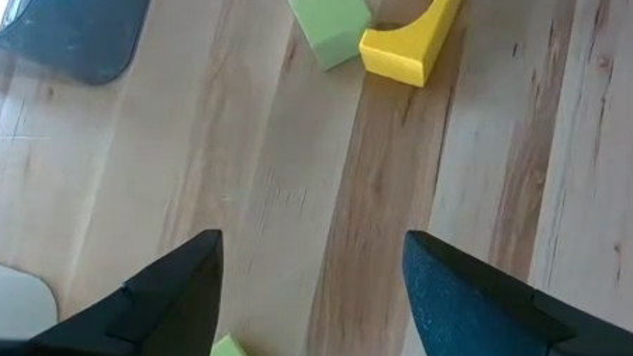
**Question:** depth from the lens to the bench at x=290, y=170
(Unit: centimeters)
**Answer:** 23.2 cm

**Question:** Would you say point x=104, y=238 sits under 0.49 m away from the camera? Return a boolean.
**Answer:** true

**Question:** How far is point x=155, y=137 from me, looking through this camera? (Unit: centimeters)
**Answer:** 25.0 cm

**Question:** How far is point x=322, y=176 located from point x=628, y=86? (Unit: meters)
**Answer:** 0.140 m

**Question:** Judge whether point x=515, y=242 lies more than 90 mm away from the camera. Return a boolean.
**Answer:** true

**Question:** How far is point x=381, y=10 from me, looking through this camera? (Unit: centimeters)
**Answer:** 23.7 cm

